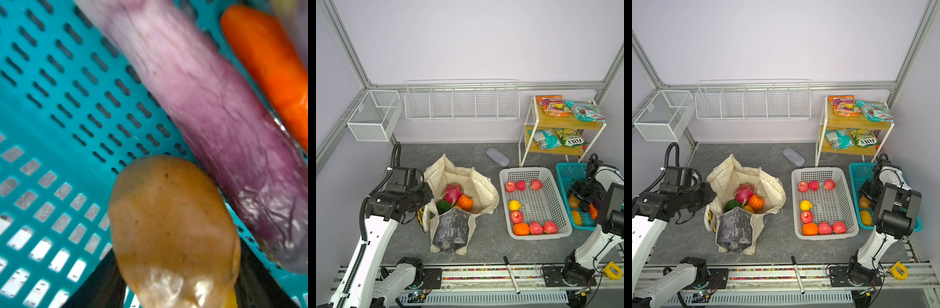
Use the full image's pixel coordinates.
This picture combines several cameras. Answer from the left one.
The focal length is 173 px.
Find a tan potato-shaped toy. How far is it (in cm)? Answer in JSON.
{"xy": [170, 213], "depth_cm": 7.0}
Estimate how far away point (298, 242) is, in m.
0.076
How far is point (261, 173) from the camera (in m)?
0.071
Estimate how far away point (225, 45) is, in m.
0.078
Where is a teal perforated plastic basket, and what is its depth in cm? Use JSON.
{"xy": [10, 79], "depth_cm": 9.5}
